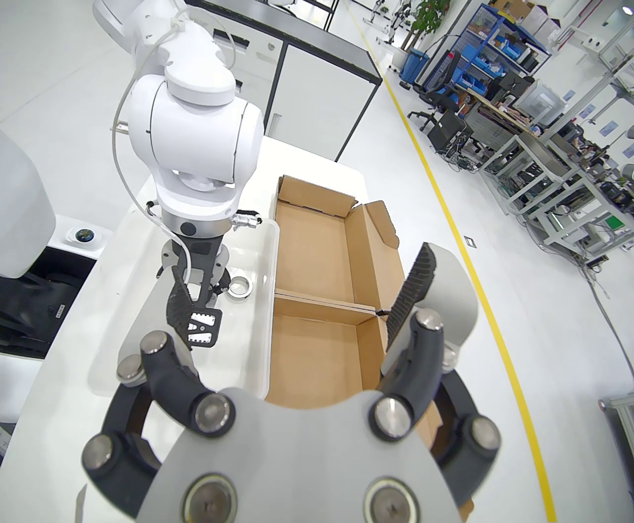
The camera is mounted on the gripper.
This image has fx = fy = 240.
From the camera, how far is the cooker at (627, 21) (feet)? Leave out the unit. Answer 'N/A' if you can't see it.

N/A

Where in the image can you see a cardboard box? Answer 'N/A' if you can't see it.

(367, 232)

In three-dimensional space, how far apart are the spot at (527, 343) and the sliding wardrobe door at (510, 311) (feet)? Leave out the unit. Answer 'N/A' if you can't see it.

N/A

